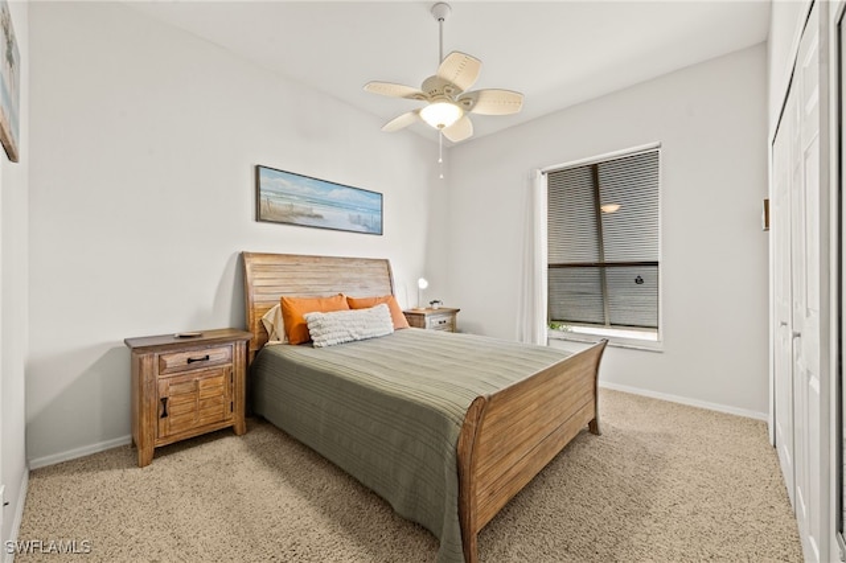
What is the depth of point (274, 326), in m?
3.029
